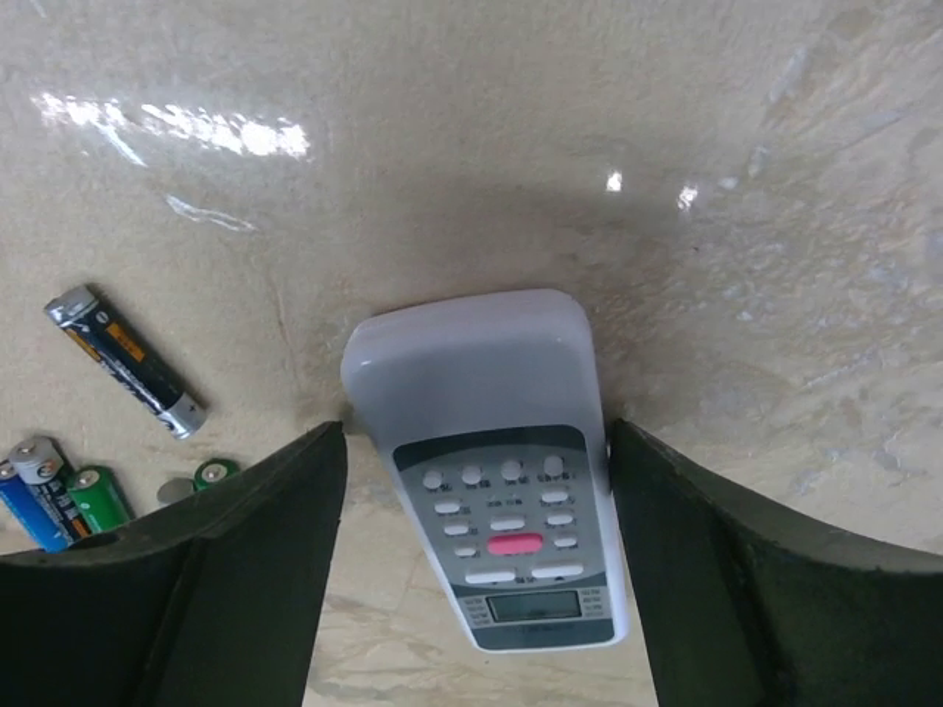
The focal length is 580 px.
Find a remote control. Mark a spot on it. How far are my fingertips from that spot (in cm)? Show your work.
Where the fingertips would meet: pixel (477, 432), depth ~ 14.9 cm
Remote control: pixel (473, 391), depth ~ 12.0 cm
Forward = object depth - fingertip depth = 12.0 - 14.9 = -2.9 cm
Right of the fingertips ~ -0.1 cm
Down from the fingertips ~ -1.2 cm
Straight-line distance = sqrt(forward**2 + right**2 + down**2) = sqrt((-2.9)**2 + (-0.1)**2 + (-1.2)**2) = 3.1 cm
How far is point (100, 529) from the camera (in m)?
0.170
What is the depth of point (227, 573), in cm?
7.8
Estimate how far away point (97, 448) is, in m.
0.162
